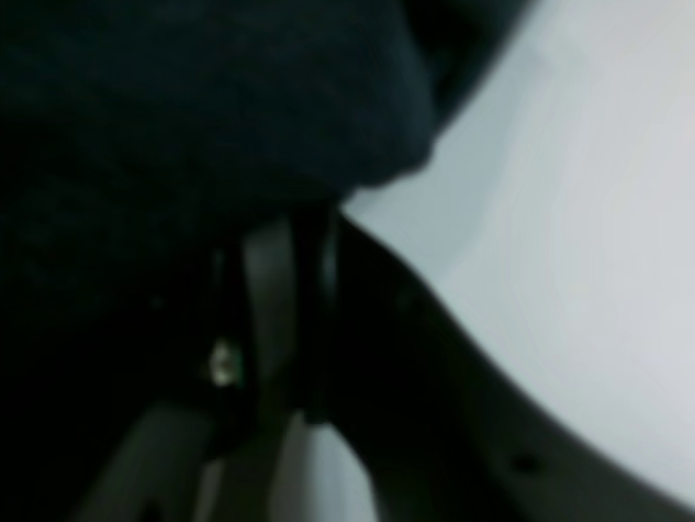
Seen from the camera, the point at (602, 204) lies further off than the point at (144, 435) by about 0.051 m.
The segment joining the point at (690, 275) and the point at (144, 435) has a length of 0.094 m.
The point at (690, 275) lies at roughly 0.109 m from the camera.
